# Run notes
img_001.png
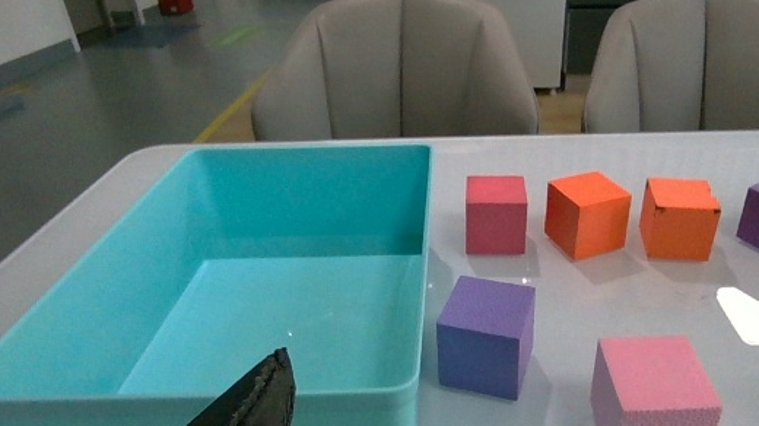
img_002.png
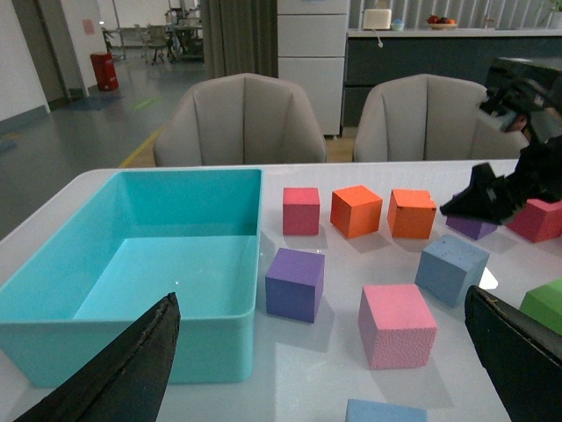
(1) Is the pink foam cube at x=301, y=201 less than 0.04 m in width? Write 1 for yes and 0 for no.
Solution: 0
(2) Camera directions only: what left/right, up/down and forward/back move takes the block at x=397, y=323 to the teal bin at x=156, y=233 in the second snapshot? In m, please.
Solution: Left 0.319 m, up 0.073 m and forward 0.253 m.
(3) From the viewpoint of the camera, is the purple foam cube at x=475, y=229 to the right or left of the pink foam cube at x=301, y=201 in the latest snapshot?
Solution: Right.
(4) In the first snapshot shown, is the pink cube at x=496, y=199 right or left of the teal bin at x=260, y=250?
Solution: Right.
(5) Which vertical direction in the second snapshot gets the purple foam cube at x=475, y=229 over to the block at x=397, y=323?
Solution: Down.
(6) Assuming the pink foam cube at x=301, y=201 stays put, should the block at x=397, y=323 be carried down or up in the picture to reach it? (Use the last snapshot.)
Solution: Up.
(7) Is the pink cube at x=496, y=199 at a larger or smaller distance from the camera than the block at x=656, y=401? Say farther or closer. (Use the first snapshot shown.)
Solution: Farther.
